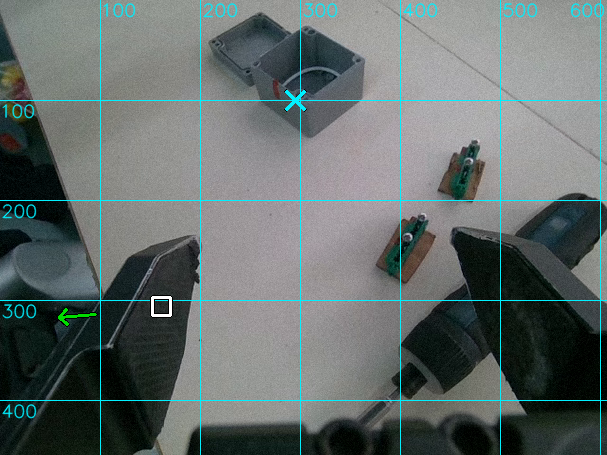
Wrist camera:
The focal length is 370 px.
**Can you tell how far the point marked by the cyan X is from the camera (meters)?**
0.302

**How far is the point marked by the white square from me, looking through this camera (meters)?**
0.076

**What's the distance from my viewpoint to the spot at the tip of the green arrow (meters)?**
0.411

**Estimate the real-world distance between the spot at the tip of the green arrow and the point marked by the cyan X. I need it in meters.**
0.354

